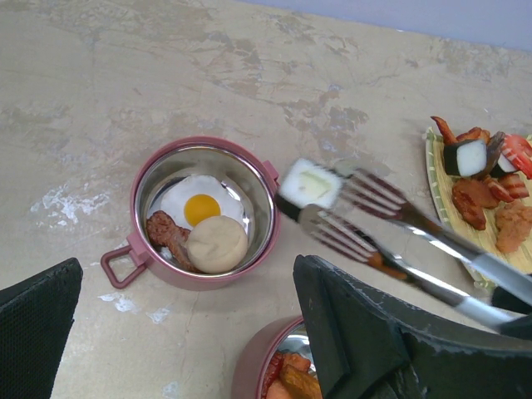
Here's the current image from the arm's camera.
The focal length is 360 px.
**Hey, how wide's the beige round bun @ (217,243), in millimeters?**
around 58 mm

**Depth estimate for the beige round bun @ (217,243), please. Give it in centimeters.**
around 32.7 cm

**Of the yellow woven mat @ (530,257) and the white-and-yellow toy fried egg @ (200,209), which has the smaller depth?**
the white-and-yellow toy fried egg

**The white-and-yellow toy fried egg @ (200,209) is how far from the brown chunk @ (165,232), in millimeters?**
around 48 mm

